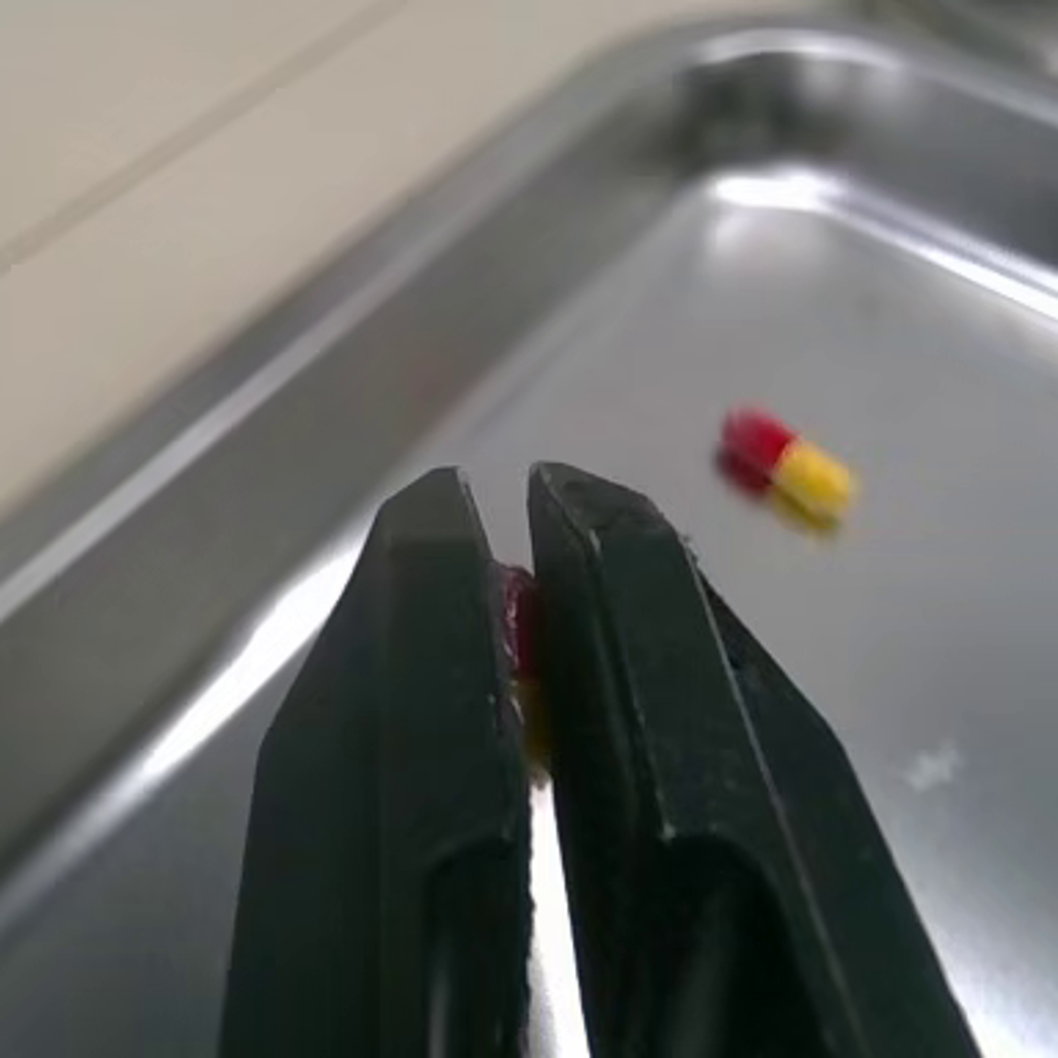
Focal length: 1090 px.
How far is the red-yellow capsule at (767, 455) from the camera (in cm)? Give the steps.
True size ~ 2.1 cm
Edges: (721, 424), (848, 508)
Apparent size = sqrt((848 - 721)**2 + (508 - 424)**2) = 152 px
Depth = focal length * true size / apparent size = 1090 * 2.1 / 152 = 15.1 cm
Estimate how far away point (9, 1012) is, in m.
0.113
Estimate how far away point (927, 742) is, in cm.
13.2
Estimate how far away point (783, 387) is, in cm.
17.1
